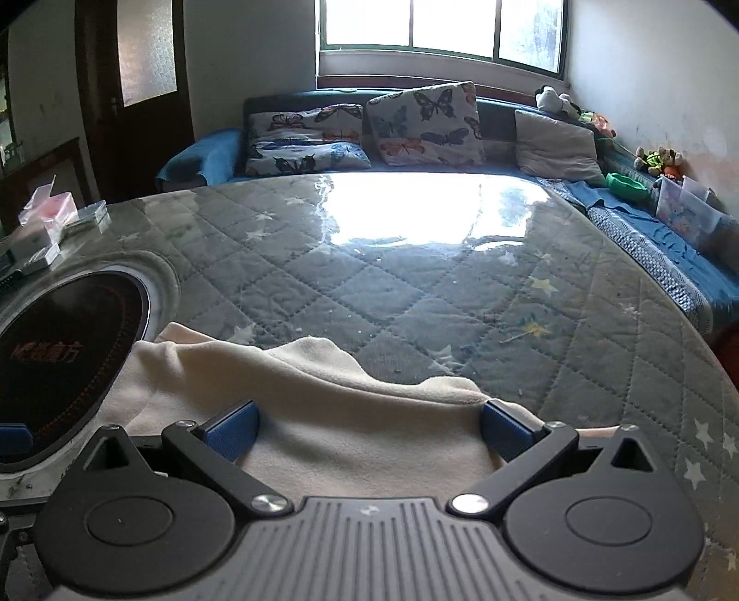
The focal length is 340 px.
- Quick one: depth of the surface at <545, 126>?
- 1398 millimetres
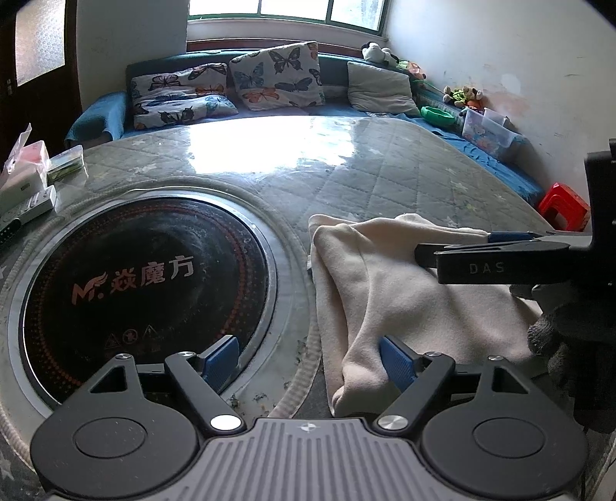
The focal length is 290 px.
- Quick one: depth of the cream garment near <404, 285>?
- 197 millimetres
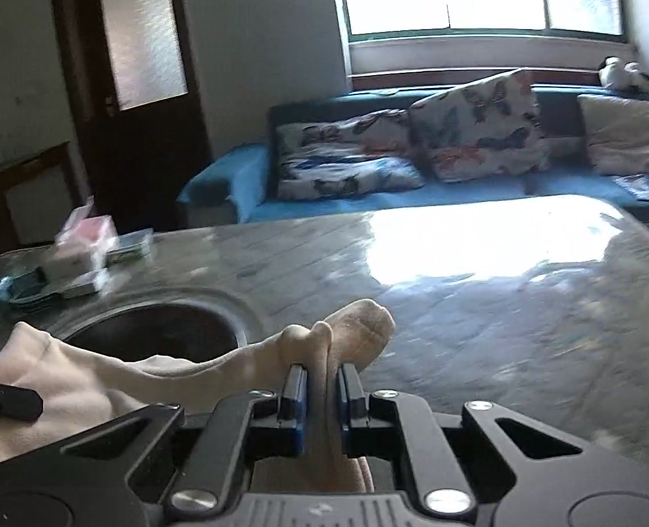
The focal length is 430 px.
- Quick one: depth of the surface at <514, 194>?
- 1586 millimetres
